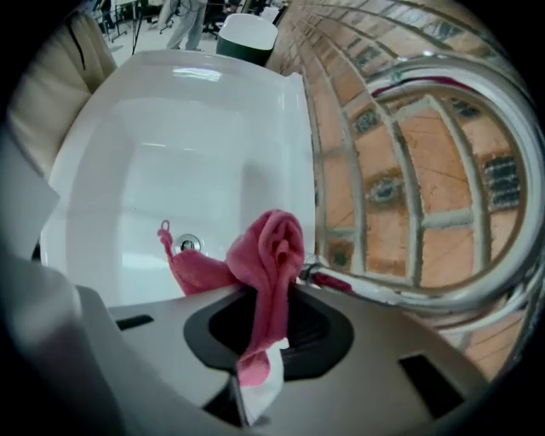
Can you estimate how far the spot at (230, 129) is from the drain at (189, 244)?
23.1cm
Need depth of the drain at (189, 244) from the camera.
18.6cm
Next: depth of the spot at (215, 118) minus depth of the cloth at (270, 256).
11.4cm
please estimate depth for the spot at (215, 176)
20.7cm
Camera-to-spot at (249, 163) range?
22.4cm
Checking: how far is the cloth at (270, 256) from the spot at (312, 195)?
15.4cm
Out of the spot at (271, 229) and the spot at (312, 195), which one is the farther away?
The spot at (312, 195)
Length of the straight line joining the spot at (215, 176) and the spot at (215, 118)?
13.4cm
